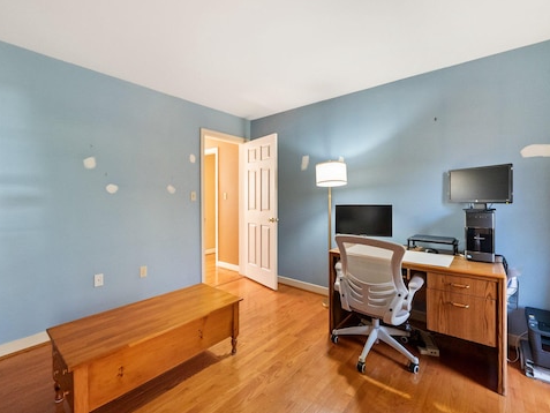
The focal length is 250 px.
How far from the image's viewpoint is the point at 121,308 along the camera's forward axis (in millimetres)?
1778

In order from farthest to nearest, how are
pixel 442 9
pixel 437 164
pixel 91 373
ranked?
pixel 437 164
pixel 442 9
pixel 91 373

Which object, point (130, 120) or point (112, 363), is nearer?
point (112, 363)

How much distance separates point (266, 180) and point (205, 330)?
6.57 feet

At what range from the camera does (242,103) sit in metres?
3.14

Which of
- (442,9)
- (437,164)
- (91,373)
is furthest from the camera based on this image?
(437,164)

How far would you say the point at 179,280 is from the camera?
3.05 metres

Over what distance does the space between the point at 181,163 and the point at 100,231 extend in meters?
1.12

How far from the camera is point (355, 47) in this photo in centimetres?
199

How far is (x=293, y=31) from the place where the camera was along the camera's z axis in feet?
5.79

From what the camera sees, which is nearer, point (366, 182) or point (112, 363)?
point (112, 363)

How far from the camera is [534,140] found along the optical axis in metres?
2.00

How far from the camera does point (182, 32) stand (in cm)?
176

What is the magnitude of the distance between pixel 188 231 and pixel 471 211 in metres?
2.83

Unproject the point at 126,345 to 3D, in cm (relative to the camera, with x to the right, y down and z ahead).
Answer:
(-81, 74, 135)

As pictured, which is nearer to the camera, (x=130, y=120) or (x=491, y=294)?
(x=491, y=294)

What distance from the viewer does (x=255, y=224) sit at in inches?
139

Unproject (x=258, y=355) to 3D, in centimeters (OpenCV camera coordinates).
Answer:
(-14, 115, 200)

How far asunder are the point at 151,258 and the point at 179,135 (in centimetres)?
147

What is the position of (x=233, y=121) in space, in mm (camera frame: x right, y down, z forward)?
(-623, -1252, 3583)

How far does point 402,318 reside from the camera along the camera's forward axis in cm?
188

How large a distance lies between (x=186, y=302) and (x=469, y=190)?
7.82 feet

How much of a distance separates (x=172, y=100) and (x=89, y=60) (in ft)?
2.86
